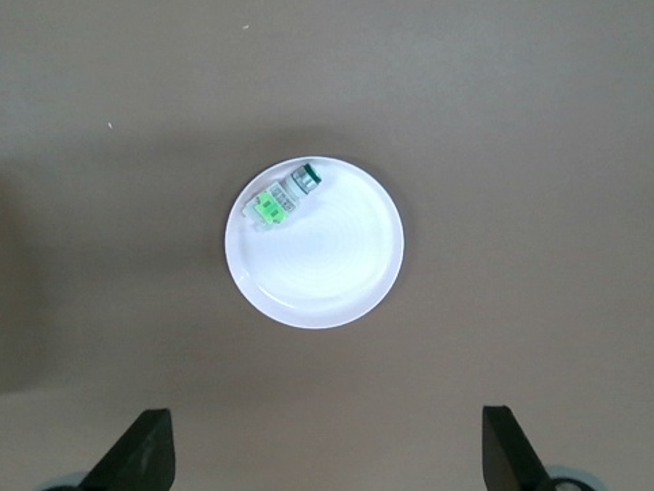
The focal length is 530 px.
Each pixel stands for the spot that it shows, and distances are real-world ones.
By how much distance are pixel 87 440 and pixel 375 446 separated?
334 millimetres

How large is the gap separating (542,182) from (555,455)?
341 mm

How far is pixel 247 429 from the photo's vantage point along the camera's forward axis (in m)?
0.625

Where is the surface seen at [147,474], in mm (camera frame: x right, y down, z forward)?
(-45, 57, 137)

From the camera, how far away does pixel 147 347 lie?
59.9 cm

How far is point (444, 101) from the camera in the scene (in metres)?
0.524

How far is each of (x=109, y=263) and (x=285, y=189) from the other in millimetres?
210

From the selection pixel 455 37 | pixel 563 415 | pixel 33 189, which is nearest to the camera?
pixel 455 37

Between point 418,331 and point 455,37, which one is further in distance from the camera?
point 418,331

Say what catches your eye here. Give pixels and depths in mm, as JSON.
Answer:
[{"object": "pink plate", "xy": [315, 243], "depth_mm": 564}]

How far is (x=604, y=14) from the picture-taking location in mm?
500

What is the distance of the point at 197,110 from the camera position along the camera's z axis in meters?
0.530

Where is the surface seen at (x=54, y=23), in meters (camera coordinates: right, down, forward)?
(-0.260, -0.213, 0.510)

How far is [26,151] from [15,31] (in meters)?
0.114

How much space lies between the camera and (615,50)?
50.8cm

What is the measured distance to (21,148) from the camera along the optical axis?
542mm

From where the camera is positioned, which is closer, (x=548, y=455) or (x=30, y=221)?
(x=30, y=221)

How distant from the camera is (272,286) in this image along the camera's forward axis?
576mm
